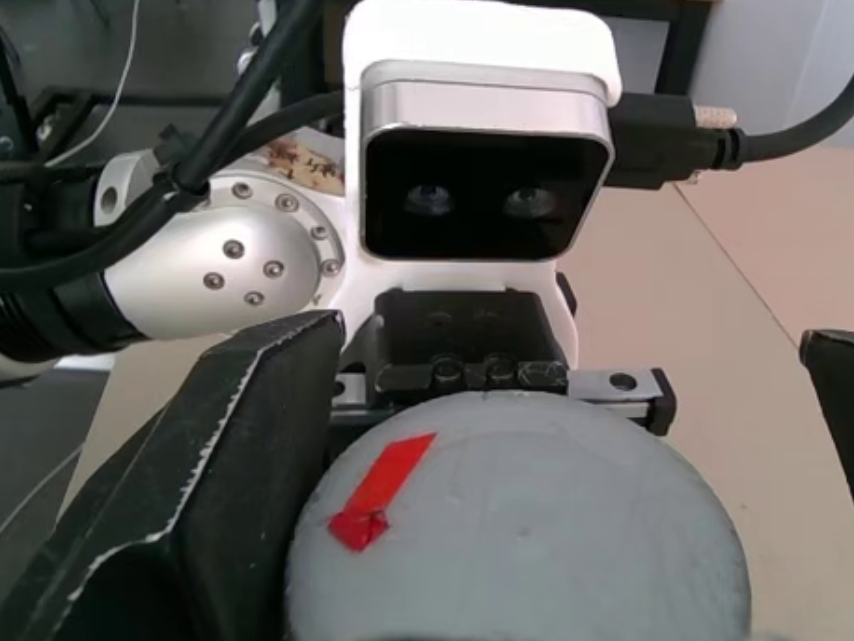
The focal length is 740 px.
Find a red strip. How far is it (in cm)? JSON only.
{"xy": [360, 522], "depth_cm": 7.5}
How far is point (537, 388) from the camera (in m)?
0.132
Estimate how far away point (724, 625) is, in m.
0.071
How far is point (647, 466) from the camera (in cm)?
8.4
